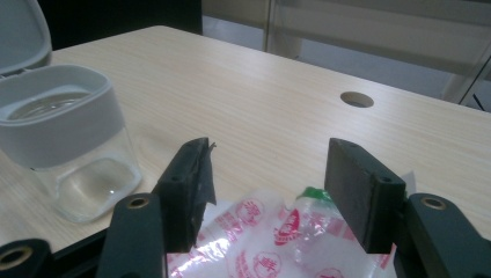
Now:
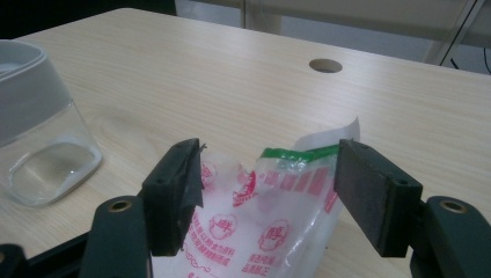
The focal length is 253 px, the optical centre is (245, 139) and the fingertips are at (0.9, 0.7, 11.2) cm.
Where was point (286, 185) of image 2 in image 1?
[333, 230]
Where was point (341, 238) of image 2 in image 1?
out of view
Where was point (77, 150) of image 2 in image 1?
[117, 167]
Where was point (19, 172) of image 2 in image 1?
[65, 184]
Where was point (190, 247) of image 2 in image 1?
out of view
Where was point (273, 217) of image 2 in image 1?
[321, 263]
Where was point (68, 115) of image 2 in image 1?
[120, 138]
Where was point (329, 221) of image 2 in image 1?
[385, 277]
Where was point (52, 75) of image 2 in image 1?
[113, 102]
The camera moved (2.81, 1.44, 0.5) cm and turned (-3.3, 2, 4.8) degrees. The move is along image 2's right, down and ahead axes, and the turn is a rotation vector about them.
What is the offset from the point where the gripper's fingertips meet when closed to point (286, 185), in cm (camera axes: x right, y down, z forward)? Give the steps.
Same point in image 1: (333, 230)
Lens distortion: small
With the camera's turn undone = (333, 230) rotated by (3.3, -2, -4.8) degrees = (328, 206)
Shift in x = 328 - 286 = 42 px
Pixels from centre = 328 - 245 = 83 px
Depth = (focal length × move right - pixels from centre × move ahead) / shift = (253 × 2.81 - 83 × 0.5) / 42 = (710.93 - 41.5) / 42 = 669.43 / 42 = 15.9 cm
Right of the camera = (x - centre x) × depth / focal length = (286 - 245) × 15.9 / 253 = 2.6 cm
Down from the camera = (y - centre y) × depth / focal length = (185 - 139) × 15.9 / 253 = 2.9 cm
Offset = (right, down, depth) - fingertips = (2.6, 2.9, 15.9) - (0.9, 0.7, 11.2) = (1.7, 2.2, 4.7) cm
Would the fingertips close on that exact spot? no
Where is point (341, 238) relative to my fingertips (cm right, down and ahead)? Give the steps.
Same point in image 1: out of view, so can't triangulate
Depth ≈ 17.9 cm
Right of the camera = (x - centre x) × depth / focal length = (341 - 245) × 17.9 / 253 = 6.8 cm
Down from the camera = (y - centre y) × depth / focal length = (238 - 139) × 17.9 / 253 = 7.0 cm
Offset = (right, down, depth) - fingertips = (6.8, 7.0, 17.9) - (0.9, 0.7, 11.2) = (5.9, 6.3, 6.7) cm
Would the fingertips close on that exact spot? no
